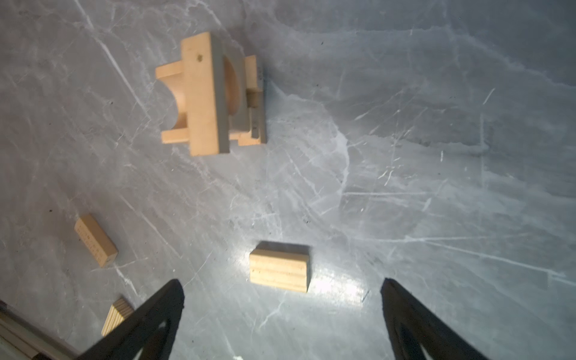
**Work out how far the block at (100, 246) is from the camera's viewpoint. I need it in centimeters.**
28.5 cm.

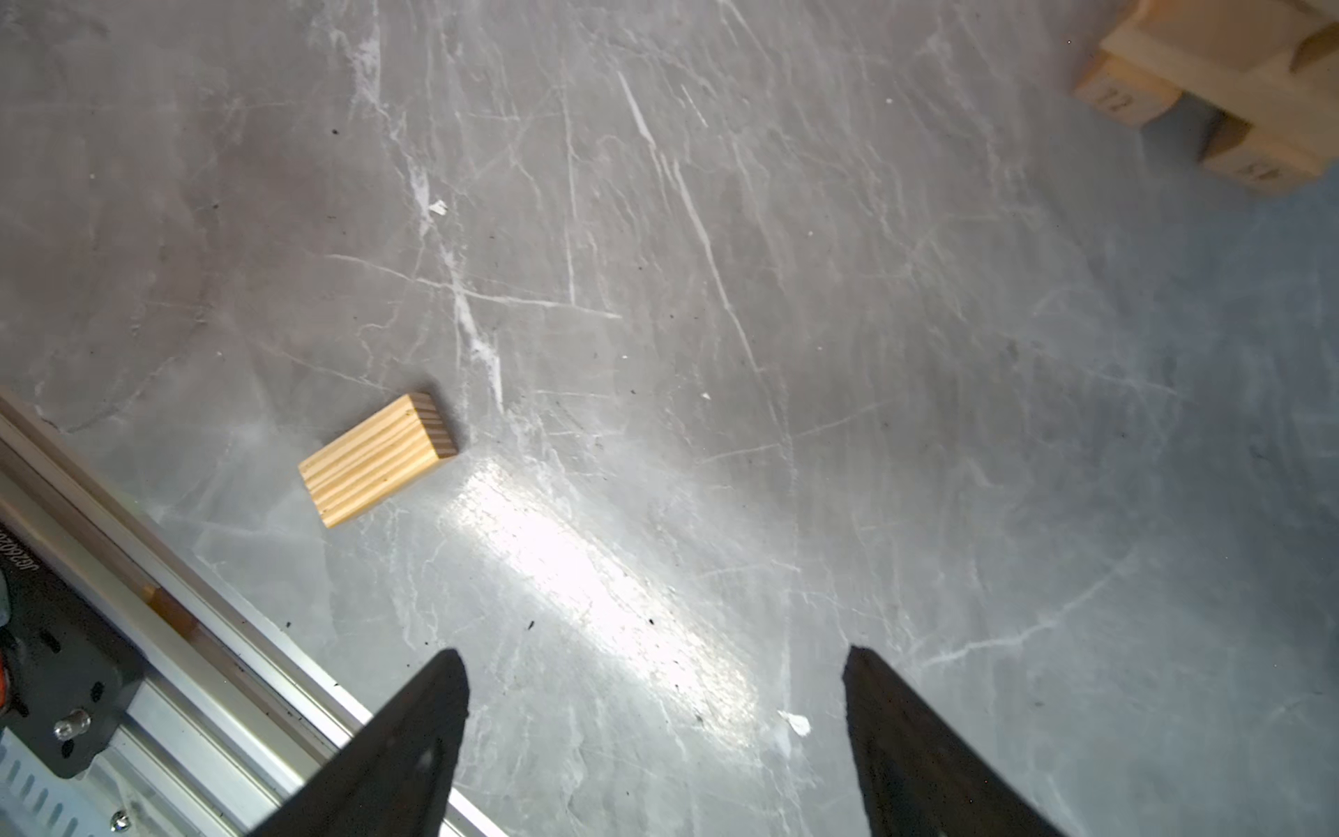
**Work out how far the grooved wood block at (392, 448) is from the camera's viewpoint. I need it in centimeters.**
19.3 cm.

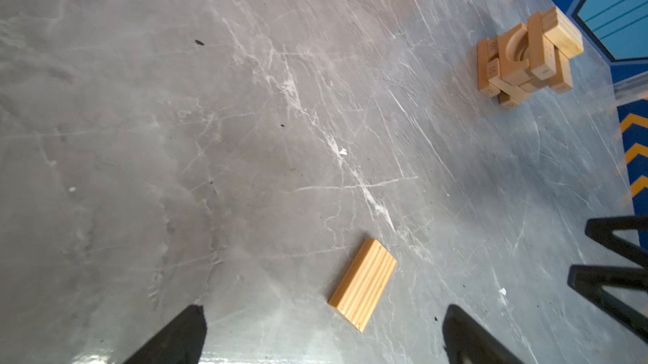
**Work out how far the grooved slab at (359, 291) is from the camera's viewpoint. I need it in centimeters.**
19.2 cm.

